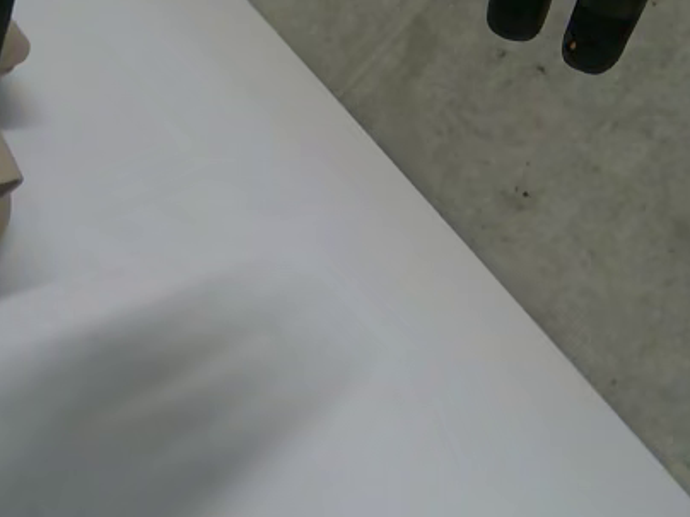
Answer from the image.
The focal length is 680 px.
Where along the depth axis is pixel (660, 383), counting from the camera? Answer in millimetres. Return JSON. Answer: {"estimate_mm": 636}
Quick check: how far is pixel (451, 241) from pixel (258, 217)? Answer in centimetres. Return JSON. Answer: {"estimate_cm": 27.1}
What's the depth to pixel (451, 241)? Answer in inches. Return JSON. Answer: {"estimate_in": 26.3}
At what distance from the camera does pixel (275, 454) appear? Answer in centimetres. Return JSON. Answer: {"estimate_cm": 31.9}
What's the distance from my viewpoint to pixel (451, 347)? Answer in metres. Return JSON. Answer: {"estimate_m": 0.513}
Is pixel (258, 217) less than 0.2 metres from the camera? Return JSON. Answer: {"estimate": false}
